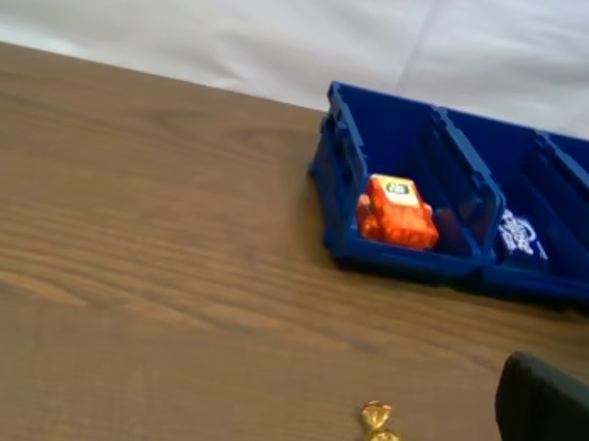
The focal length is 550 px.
(1) To grasp the orange candy at (393, 212), what opening width is needed? Give it in meters.
Solution: 0.05
(2) Distance of the orange candy at (393, 212) from the lens? Give it in meters.
Solution: 0.39
